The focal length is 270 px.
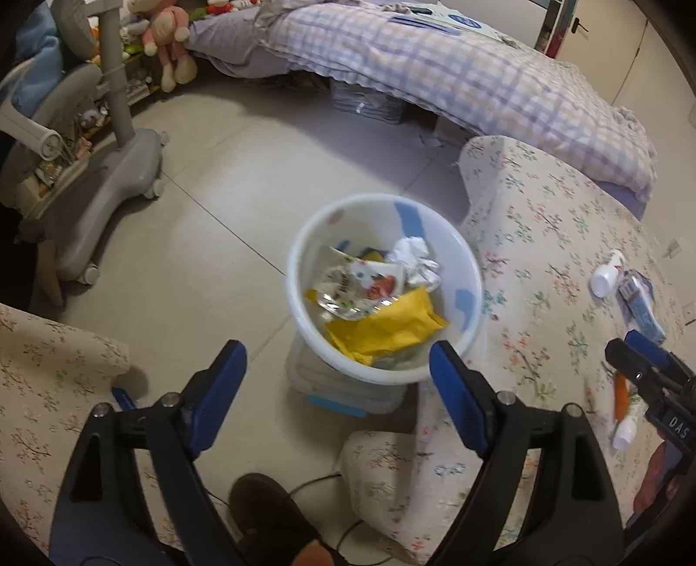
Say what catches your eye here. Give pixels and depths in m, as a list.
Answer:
- floor (196, 183): 0.646 m

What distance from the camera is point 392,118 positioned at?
0.819 metres

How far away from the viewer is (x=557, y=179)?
313 mm

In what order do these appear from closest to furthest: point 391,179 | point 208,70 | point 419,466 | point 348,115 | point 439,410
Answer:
point 419,466, point 439,410, point 391,179, point 348,115, point 208,70

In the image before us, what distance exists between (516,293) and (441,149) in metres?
0.753

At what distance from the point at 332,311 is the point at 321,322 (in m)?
0.027

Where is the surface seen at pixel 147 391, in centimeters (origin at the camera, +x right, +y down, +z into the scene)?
(-41.7, 23.4, 41.1)

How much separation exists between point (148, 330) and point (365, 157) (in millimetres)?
740

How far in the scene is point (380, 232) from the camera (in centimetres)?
31.4

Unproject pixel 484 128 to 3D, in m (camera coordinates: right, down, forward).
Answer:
(0.295, -0.324, 0.447)

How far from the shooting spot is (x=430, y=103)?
19.53 inches

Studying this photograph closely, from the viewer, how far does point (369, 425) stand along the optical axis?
0.450 meters

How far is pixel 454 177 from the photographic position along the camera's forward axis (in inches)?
29.37

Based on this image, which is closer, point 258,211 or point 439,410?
point 439,410

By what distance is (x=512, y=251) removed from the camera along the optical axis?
9.76 inches

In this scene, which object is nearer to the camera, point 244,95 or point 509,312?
point 509,312

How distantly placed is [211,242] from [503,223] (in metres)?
0.588

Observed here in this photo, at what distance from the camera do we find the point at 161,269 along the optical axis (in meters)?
0.527
